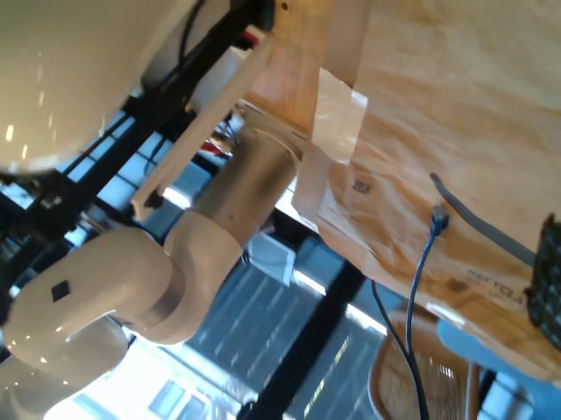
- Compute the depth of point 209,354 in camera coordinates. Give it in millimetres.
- 2687 mm, roughly.
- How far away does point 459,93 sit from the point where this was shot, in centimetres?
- Estimated at 38.9 cm.
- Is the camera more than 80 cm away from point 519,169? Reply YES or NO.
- NO
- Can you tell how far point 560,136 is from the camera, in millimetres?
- Depth: 366 mm.
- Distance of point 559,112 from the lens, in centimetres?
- I'd estimate 35.1 cm.
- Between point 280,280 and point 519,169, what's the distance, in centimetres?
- Close to 200.2 cm.
